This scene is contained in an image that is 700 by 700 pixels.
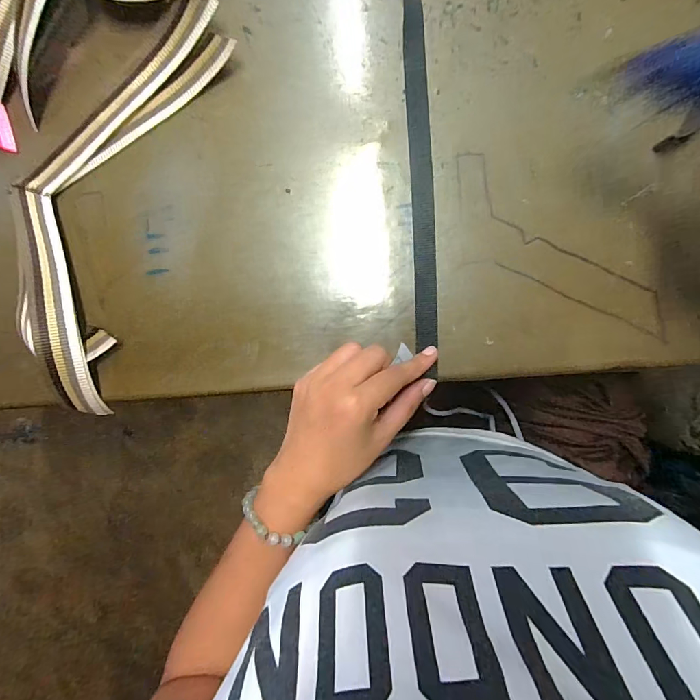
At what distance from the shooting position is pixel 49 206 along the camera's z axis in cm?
30.7

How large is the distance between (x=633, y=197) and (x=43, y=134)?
0.467 meters

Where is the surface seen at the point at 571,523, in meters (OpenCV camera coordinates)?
(0.112, 0.088, 0.216)

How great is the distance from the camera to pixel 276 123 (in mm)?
302

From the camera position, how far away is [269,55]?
29.9 centimetres

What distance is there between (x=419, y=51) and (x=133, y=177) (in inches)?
9.71

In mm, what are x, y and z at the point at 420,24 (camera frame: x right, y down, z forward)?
(50, -241, 289)

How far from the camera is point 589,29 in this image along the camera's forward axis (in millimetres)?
286

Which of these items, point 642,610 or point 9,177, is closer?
point 642,610

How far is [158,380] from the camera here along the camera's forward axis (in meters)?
0.326

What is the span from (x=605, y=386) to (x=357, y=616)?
370 mm

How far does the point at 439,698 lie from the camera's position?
0.157m

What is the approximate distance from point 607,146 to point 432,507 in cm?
28.0

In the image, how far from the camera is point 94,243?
0.315 metres

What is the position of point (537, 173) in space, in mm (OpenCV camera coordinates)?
(136, -131, 298)

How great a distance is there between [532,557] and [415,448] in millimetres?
161

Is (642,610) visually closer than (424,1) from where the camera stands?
Yes

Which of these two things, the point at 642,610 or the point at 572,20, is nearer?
the point at 642,610

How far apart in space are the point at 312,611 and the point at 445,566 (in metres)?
0.069

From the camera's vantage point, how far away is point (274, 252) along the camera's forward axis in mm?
307

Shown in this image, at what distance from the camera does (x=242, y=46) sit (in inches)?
11.75
